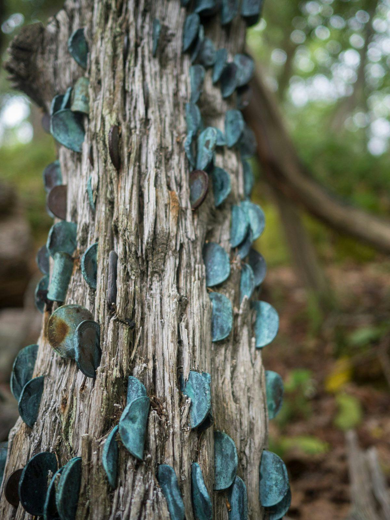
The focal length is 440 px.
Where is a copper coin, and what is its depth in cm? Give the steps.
Pixel: (114, 147)
Edge pixels: (113, 126), (117, 171)
Size in the image = √((117 − 113)² + (171 − 126)²) = 45 px
Real size ≈ 2.6 cm
Depth = focal length × real size ÷ size in the image = 440 × 2.6 ÷ 45 = 25.4 cm
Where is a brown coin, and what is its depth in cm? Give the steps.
Pixel: (13, 487)
Edge pixels: (11, 504), (17, 469)
Size in the image = √((17 − 11)² + (504 − 469)²) = 36 px
Real size ≈ 1.8 cm
Depth = focal length × real size ÷ size in the image = 440 × 1.8 ÷ 36 = 22.0 cm
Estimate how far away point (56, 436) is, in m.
0.230
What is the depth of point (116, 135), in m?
0.256
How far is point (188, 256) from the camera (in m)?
0.257
